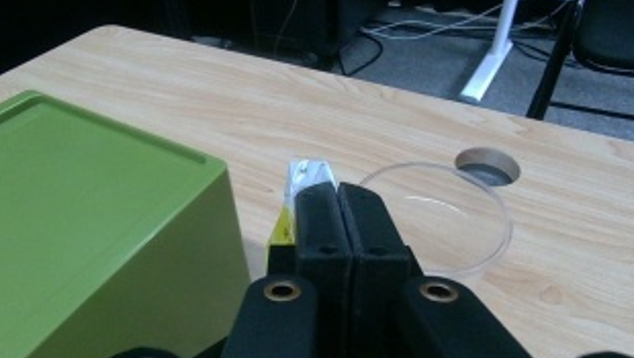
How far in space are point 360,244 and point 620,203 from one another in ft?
1.08

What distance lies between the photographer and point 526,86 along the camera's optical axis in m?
1.63

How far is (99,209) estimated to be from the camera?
0.16 metres

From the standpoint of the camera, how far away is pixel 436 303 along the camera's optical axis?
0.228 ft

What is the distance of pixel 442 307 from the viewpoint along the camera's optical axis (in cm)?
6.8

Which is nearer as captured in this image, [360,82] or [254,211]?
[254,211]

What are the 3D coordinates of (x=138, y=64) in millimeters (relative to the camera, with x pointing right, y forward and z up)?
(-216, 531, 138)

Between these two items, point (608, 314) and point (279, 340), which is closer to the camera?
point (279, 340)

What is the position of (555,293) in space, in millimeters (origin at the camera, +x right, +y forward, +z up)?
(145, 276, -70)

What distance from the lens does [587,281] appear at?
28.3 cm

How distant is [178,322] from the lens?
0.568 ft

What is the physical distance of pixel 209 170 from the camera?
0.569 feet

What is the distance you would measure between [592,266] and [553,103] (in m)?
1.15

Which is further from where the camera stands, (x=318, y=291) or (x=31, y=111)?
(x=31, y=111)

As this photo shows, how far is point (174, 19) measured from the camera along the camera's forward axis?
1454 mm

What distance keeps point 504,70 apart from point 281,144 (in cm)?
155.3

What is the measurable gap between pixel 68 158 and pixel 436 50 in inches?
73.35
